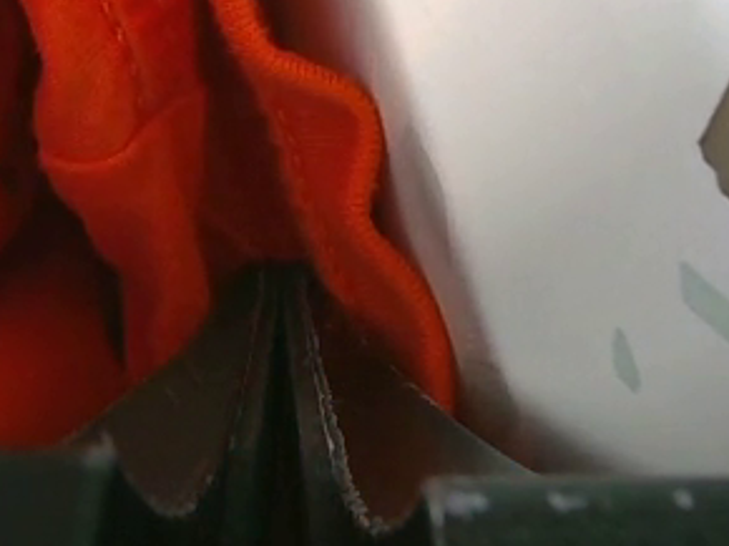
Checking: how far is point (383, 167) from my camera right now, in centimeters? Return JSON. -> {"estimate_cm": 10.6}
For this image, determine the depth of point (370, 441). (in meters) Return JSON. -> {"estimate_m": 0.084}
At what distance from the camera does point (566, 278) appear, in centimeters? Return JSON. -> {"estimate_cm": 8.3}
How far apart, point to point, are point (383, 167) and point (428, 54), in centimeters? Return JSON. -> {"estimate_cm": 1.9}
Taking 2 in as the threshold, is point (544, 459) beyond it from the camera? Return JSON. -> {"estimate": true}
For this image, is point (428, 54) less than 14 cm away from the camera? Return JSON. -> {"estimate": true}
